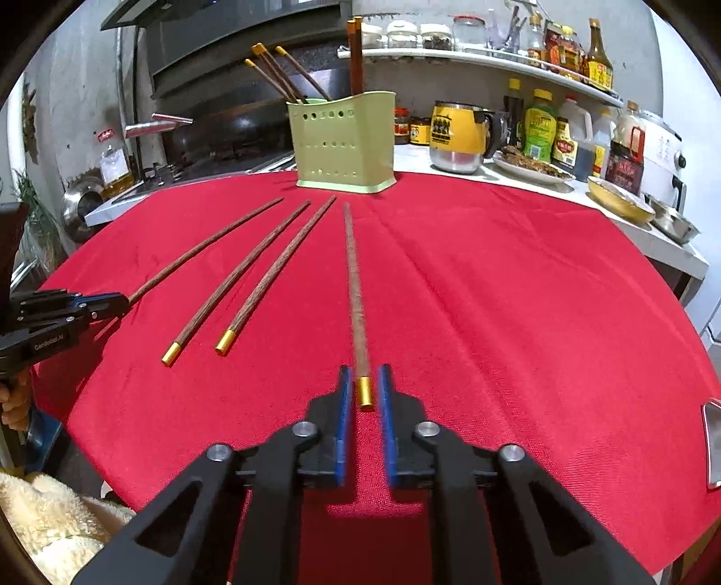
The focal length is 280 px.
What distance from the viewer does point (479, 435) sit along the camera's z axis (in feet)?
0.354

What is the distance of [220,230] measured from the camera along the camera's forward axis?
10.97 inches

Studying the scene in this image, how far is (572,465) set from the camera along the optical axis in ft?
0.284

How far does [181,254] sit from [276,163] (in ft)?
1.381

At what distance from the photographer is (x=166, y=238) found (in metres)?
0.286

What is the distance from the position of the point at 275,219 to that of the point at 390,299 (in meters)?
0.185

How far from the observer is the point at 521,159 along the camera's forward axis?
0.464 m

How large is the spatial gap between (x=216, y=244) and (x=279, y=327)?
15.7 cm

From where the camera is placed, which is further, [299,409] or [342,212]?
[342,212]

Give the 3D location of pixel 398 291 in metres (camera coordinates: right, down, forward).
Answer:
(0.023, -0.010, 0.185)

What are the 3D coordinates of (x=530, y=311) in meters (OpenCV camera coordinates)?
(0.113, 0.003, 0.165)

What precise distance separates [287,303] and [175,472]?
126 mm

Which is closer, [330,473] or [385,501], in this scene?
[330,473]

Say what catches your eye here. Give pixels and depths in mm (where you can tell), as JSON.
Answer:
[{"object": "yellow mug", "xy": [455, 131], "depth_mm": 376}, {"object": "cream towel", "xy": [54, 518]}, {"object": "green perforated holder", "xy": [345, 140], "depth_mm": 300}]

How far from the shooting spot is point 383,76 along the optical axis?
2.005 ft

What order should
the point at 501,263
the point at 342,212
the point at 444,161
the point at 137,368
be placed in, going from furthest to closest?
the point at 444,161 > the point at 342,212 > the point at 501,263 > the point at 137,368

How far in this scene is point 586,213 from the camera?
312 mm

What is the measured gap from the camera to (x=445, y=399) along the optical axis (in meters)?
0.124
